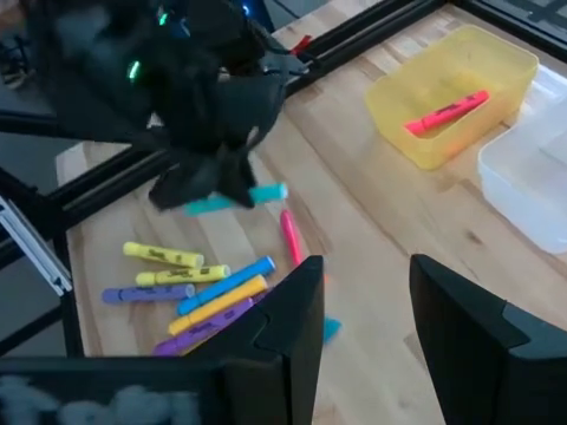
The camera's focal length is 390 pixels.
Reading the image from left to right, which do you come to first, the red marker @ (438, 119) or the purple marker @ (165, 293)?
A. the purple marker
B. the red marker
A.
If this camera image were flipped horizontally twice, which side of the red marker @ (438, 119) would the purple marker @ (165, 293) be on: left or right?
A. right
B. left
B.
